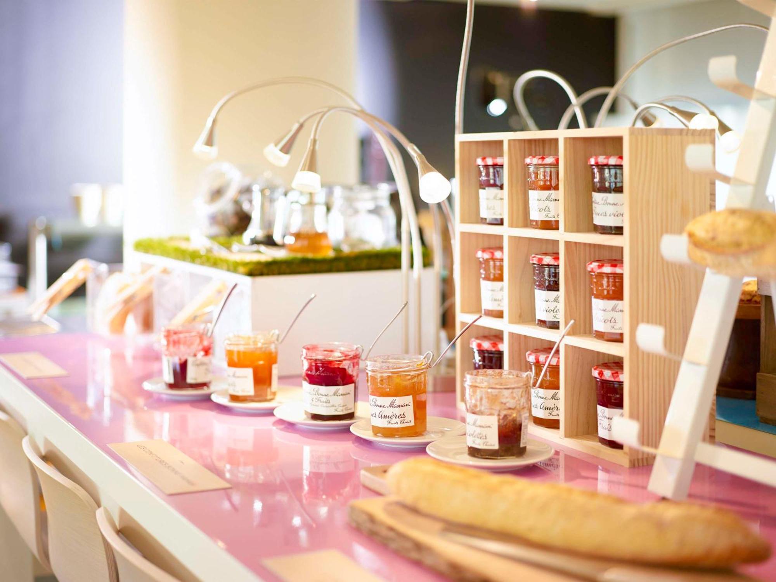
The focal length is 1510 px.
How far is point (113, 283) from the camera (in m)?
2.93
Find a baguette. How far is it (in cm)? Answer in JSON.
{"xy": [576, 516], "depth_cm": 145.7}
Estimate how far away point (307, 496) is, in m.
1.75
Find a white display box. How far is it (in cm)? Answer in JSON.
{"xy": [285, 295], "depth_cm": 249.8}
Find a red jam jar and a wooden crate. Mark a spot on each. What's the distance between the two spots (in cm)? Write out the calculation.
Red jam jar: at (608, 398), depth ≈ 187.2 cm
Wooden crate: at (579, 246), depth ≈ 195.1 cm
Gap across the image ≈ 19.2 cm
Depth gap = 195.1 − 187.2 = 7.9 cm
Straight-line distance = √(gap across the image² + depth gap²) = √(19.2² + 7.9²) = 20.8 cm
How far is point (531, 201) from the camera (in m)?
1.99
